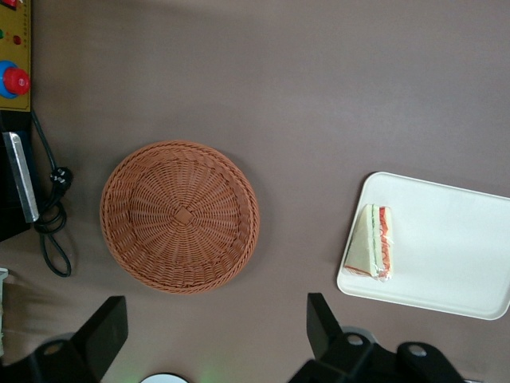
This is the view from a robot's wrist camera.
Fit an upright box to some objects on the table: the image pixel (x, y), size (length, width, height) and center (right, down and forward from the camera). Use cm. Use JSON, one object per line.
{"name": "brown wicker basket", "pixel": [178, 216], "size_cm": [28.4, 28.4, 5.7], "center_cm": [-13.7, 4.9, 59.6]}

